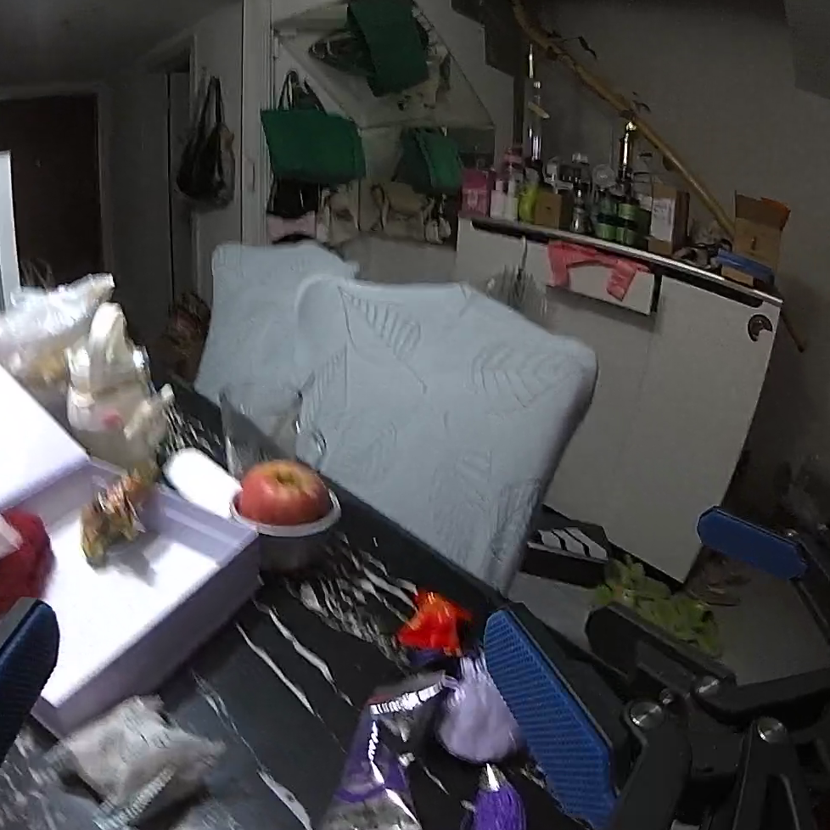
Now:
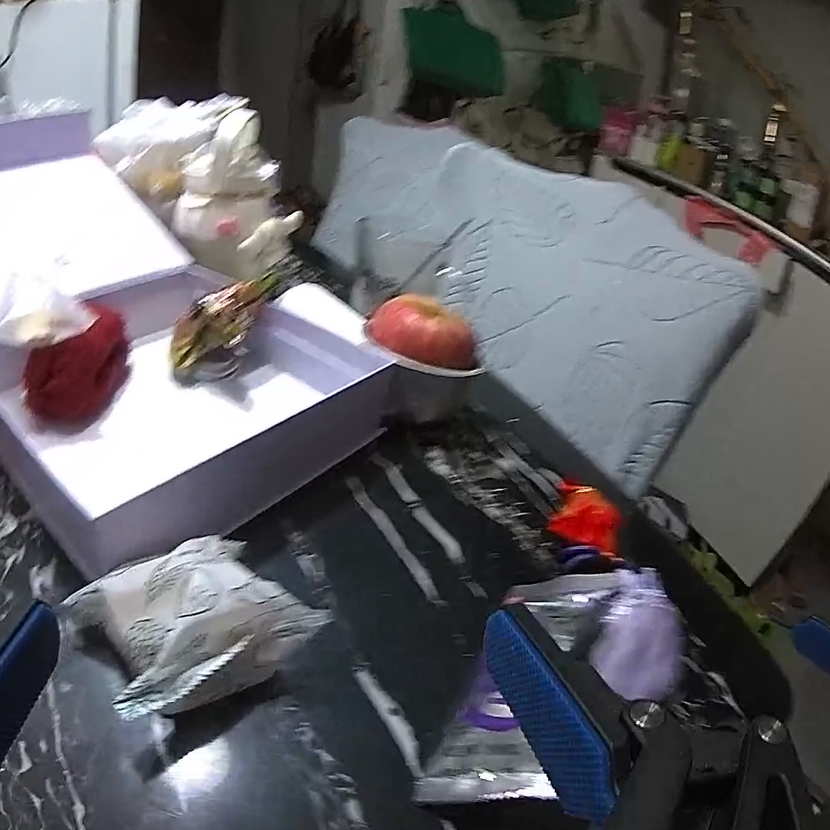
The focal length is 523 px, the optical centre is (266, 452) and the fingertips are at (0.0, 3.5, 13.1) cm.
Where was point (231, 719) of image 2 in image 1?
[175, 820]
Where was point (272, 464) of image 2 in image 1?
[177, 633]
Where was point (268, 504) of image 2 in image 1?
[179, 659]
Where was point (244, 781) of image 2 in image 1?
out of view
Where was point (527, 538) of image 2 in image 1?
[388, 647]
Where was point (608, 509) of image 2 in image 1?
[449, 612]
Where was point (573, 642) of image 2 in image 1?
[409, 732]
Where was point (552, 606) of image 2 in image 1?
[391, 708]
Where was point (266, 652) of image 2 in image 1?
[186, 774]
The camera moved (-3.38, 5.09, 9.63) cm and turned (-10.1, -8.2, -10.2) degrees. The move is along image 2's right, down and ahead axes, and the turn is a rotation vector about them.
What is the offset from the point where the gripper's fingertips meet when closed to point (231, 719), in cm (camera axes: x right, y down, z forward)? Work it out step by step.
Same point in image 1: (175, 820)
Lens distortion: too large to triangulate
Depth: about 20.0 cm
Right of the camera: about -1.5 cm
Down from the camera: about 11.3 cm
From the fingertips = (right, down, depth) - fingertips = (-1.5, 11.3, 20.0) - (0.0, 3.5, 13.1) = (-1.5, 7.8, 6.9) cm
Between the fingers? no
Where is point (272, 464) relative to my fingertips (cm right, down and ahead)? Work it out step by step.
Same point in image 1: (177, 633)
Lens distortion: too large to triangulate
Depth: about 28.1 cm
Right of the camera = (x - centre x) * depth / focal length = (272 - 266) * 28.1 / 523 = 0.3 cm
Down from the camera = (y - centre y) * depth / focal length = (464 - 452) * 28.1 / 523 = 0.6 cm
From the fingertips = (right, down, depth) - fingertips = (0.3, 0.6, 28.1) - (0.0, 3.5, 13.1) = (0.3, -2.9, 15.0) cm
Between the fingers? no
